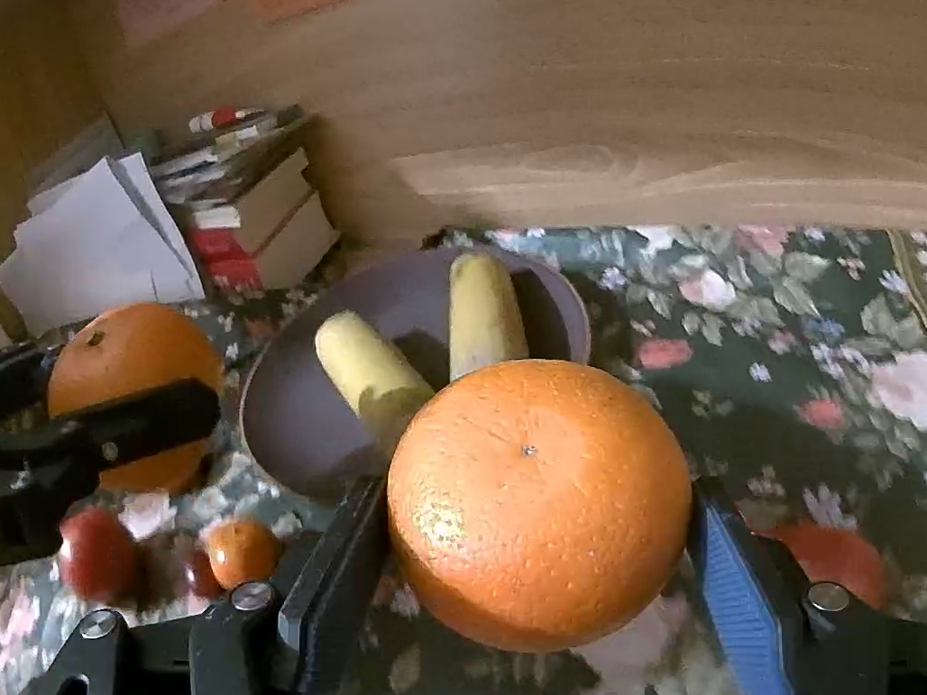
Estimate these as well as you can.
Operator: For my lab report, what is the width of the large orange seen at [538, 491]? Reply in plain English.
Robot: The large orange seen at [538, 491]: about 5.8 cm.
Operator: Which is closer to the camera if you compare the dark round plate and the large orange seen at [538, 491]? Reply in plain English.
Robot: The large orange is nearer the lens.
